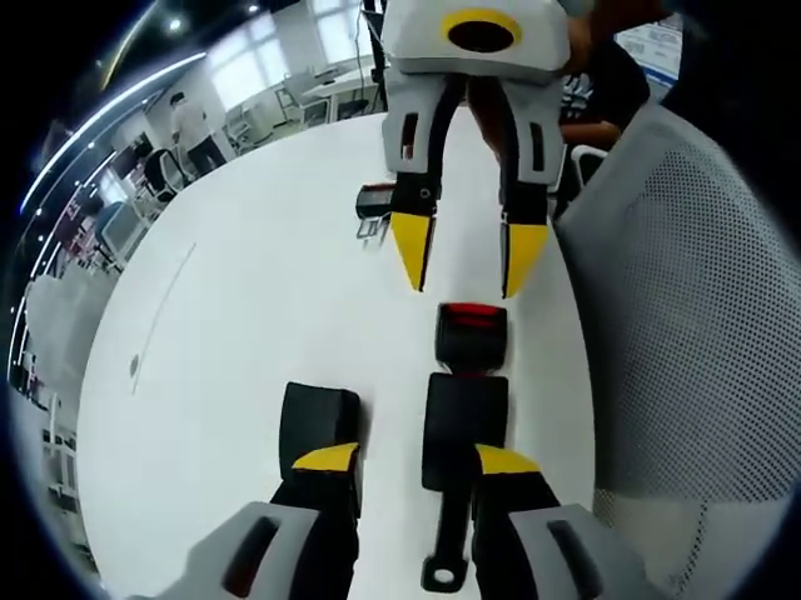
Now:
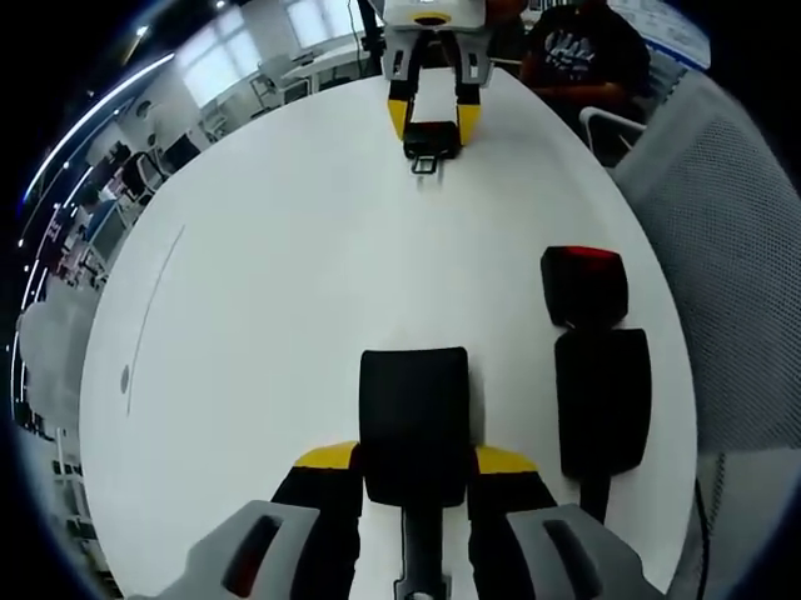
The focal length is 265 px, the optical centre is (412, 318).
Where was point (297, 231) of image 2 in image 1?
[279, 267]
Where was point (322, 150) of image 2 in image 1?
[312, 193]
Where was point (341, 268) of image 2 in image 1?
[302, 302]
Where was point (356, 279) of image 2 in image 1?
[310, 312]
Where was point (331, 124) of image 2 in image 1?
[326, 165]
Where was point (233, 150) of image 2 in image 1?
[248, 171]
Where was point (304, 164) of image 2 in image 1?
[296, 204]
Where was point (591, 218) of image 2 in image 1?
hidden
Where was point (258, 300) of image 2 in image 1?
[244, 317]
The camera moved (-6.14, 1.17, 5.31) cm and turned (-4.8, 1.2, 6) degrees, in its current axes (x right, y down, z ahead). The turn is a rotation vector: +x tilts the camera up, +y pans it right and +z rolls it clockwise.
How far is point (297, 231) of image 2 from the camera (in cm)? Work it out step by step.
In image 1: (279, 267)
Lens distortion: too large to triangulate
Depth by eye ≈ 20.5 cm
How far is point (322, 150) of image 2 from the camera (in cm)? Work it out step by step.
In image 1: (312, 193)
Lens distortion: too large to triangulate
Depth by eye ≈ 26.2 cm
